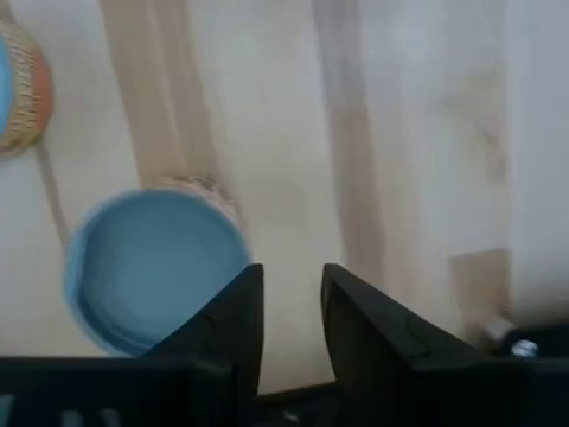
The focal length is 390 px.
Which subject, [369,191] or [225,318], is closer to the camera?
[225,318]

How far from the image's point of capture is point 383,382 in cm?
6.8

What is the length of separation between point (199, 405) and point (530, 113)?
0.219m

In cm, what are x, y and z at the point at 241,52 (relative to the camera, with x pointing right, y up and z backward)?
(-2.0, 7.3, -17.6)

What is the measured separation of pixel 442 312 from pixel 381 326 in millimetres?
168

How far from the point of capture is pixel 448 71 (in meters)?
0.190

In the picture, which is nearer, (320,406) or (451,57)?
(451,57)

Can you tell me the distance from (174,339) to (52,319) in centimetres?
16.9

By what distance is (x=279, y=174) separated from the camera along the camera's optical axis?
190 millimetres

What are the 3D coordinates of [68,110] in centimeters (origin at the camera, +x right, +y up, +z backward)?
(-10.0, 4.7, -17.1)

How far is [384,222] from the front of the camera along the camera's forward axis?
20.3 centimetres

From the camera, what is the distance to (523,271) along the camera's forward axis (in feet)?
0.720

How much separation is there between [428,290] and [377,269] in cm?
3.2

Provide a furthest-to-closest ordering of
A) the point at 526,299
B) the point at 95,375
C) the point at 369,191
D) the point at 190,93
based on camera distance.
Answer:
the point at 526,299 > the point at 369,191 > the point at 190,93 > the point at 95,375

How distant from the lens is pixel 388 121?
0.628ft

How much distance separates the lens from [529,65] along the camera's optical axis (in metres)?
0.195

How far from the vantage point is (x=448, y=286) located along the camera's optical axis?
21.6 centimetres
